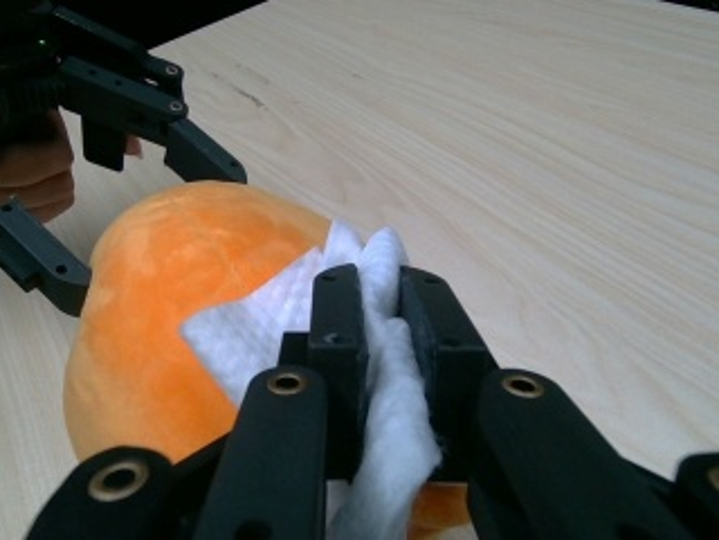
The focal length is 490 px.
> Estimate how far from the lens the wipe at x=257, y=327 is.
A: 20.4 cm
B: 10.5 cm
B: 10.5 cm
> the plush at x=144, y=304 vs the spot at x=297, y=185, which is further away
A: the spot at x=297, y=185
B: the plush at x=144, y=304
A: the spot at x=297, y=185
> Estimate the camera's range to the spot at x=272, y=104.
A: 24.0 cm
B: 39.6 cm
C: 14.6 cm
B: 39.6 cm
